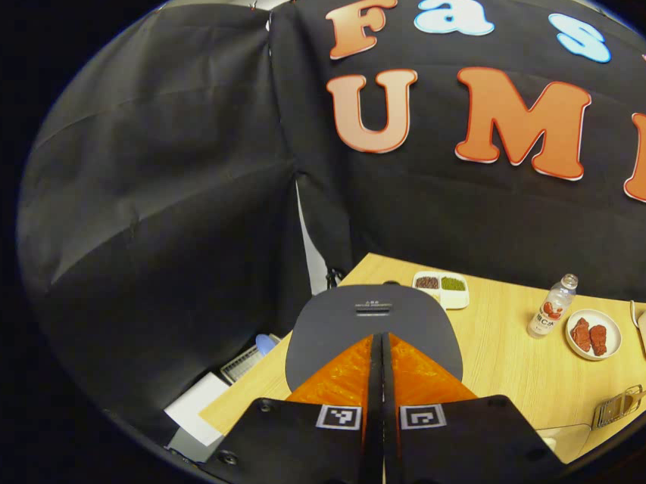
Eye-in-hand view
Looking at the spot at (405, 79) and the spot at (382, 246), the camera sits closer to the spot at (405, 79).
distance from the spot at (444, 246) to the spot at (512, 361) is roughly 46.4 centimeters
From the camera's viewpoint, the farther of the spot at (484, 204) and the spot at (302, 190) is the spot at (302, 190).
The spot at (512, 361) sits 32.7 centimeters from the camera.
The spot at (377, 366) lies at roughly 11.2 centimeters from the camera.
